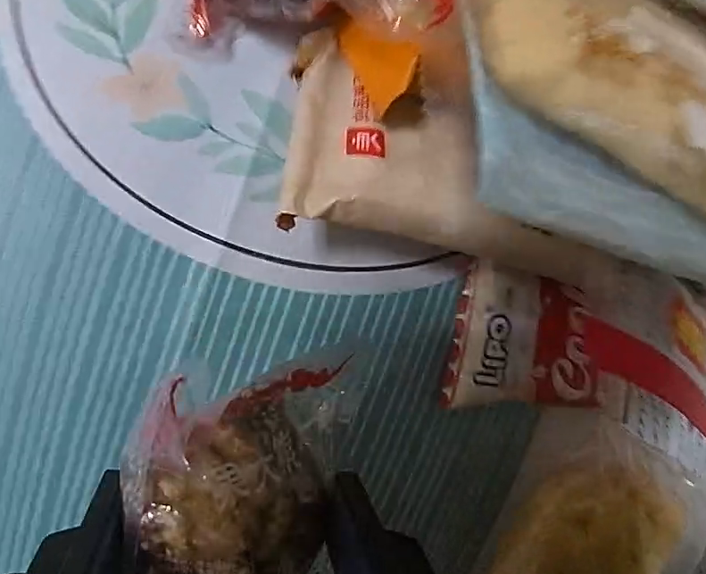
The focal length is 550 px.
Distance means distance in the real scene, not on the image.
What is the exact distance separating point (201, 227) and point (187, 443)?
0.061 metres

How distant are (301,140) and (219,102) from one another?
0.028 metres

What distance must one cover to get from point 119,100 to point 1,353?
0.073m

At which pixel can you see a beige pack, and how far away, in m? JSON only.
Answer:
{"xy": [369, 163], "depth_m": 0.124}

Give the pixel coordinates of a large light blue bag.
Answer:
(637, 137)

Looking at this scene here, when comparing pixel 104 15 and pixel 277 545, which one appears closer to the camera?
pixel 277 545

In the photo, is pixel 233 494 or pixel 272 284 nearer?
pixel 233 494

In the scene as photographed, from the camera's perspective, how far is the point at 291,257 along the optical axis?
142 mm

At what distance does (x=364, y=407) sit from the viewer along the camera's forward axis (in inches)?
5.91

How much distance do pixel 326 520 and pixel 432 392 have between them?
0.060 metres

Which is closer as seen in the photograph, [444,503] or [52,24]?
[52,24]

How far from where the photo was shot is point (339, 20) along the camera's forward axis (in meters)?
0.128

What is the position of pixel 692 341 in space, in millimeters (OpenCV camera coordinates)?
(116, 14, 159)

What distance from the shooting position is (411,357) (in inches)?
6.04

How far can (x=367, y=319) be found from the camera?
0.489ft

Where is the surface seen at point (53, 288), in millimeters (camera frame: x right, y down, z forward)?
(-74, -1, 123)

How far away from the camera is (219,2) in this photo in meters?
0.127

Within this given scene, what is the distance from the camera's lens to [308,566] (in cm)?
10.2

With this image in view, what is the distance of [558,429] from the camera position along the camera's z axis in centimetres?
15.5
